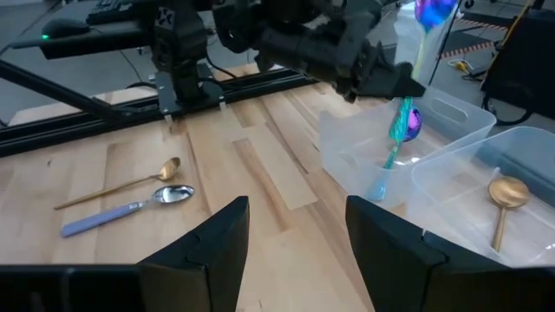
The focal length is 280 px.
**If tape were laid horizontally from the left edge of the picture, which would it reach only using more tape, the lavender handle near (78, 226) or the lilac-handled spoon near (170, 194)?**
The lilac-handled spoon

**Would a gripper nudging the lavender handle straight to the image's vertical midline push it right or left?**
Right

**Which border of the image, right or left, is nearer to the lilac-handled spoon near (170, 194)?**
Left

